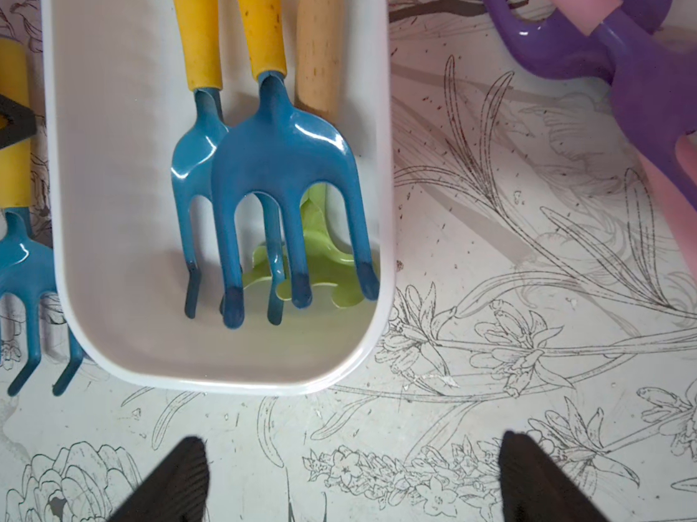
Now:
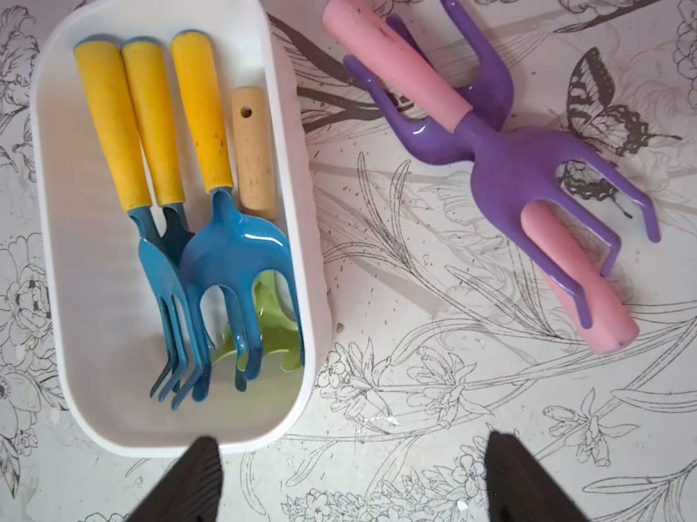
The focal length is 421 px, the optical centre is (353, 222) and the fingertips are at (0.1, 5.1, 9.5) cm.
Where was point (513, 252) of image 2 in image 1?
[630, 200]
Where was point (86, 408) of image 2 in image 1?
[87, 323]
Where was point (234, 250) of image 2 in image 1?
[282, 153]
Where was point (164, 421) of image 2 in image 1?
[175, 349]
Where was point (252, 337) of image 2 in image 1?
[297, 263]
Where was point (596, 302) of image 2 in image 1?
out of view
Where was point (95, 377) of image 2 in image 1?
[99, 289]
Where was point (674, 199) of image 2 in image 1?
out of view
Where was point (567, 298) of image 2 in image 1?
out of view
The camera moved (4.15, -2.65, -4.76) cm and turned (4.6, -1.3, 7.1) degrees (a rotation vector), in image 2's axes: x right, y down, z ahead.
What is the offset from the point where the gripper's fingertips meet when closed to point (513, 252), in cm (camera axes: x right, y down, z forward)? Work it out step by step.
In image 1: (630, 200)
Lens distortion: small
Corrected for the turn = (630, 200) rotated by (-4.6, 1.3, -7.1) degrees = (640, 199)
Shift in x = 640 - 513 = 127 px
Pixels from centre = 640 - 353 = 287 px
Depth = (focal length * move right - pixels from centre * move ahead) / shift = (421 * 4.15 - 287 * (-4.76)) / 127 = (1747.15 - (-1366.12)) / 127 = 3113.27 / 127 = 24.5 cm
Right of the camera = (x - centre x) * depth / focal length = (513 - 353) * 24.5 / 421 = 9.3 cm
Down from the camera = (y - centre y) * depth / focal length = (252 - 222) * 24.5 / 421 = 1.7 cm
From the fingertips = (right, down, depth) - fingertips = (9.3, 1.7, 24.5) - (0.1, 5.1, 9.5) = (9.2, -3.4, 15.0) cm
Between the fingers? no
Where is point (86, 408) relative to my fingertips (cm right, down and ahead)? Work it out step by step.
In image 1: (87, 323)
Lens distortion: small
Corrected for the turn = (87, 323) rotated by (-4.6, 1.3, -7.1) degrees = (110, 390)
Shift in x = 110 - 86 = 24 px
Pixels from centre = 110 - 353 = -243 px
Depth = (focal length * move right - pixels from centre * move ahead) / shift = (421 * 4.15 - (-243) * (-4.76)) / 24 = (1747.15 - 1156.68) / 24 = 590.47 / 24 = 24.6 cm
Right of the camera ~ -15.6 cm
Down from the camera ~ 10.2 cm
From the fingertips = (right, down, depth) - fingertips = (-15.6, 10.2, 24.6) - (0.1, 5.1, 9.5) = (-15.7, 5.1, 15.1) cm
Between the fingers? no
